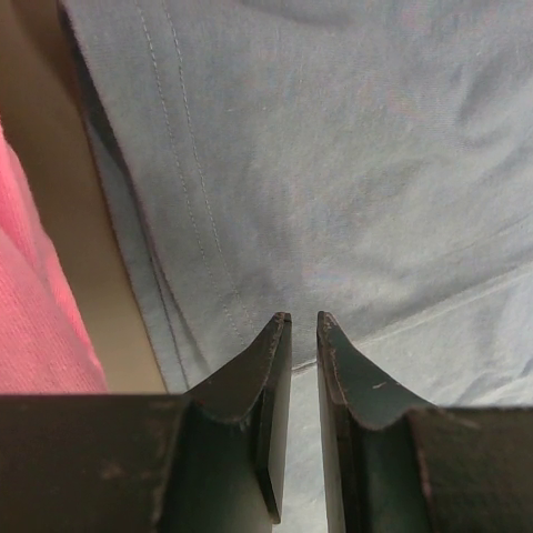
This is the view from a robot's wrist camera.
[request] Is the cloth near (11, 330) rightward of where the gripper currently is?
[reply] no
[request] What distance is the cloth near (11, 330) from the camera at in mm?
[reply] 89 mm
